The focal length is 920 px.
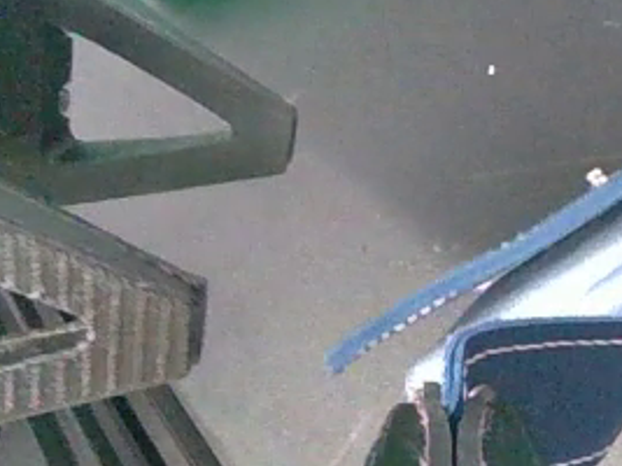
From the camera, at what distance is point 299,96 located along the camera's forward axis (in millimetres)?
291

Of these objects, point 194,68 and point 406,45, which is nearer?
point 194,68

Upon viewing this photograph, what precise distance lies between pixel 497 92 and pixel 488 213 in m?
0.03

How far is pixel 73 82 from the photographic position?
1.289ft

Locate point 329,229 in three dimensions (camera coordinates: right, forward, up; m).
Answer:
(0.006, 0.270, 0.001)

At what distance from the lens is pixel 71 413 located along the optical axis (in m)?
0.33

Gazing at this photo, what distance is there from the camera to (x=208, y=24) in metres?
0.33

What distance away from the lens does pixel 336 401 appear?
255mm

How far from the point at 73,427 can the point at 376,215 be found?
141mm

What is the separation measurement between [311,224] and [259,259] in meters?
0.02

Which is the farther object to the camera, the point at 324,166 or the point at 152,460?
the point at 152,460

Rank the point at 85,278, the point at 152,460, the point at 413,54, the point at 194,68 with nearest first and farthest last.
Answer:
1. the point at 85,278
2. the point at 194,68
3. the point at 413,54
4. the point at 152,460

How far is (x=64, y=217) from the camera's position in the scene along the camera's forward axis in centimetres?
13.3

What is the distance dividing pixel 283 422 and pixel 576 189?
10.9 centimetres

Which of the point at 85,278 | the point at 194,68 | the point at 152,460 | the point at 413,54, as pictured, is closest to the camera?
the point at 85,278

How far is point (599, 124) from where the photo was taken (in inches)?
8.39

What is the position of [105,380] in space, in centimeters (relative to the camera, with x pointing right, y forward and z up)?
(-2.9, 14.0, -2.1)

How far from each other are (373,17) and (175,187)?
0.311 ft

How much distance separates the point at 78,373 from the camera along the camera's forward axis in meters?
0.14

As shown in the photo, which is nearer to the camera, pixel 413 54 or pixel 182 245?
pixel 413 54

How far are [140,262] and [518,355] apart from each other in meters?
0.06

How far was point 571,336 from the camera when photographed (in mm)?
108

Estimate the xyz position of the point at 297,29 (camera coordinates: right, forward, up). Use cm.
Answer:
(-0.4, 29.9, 6.7)
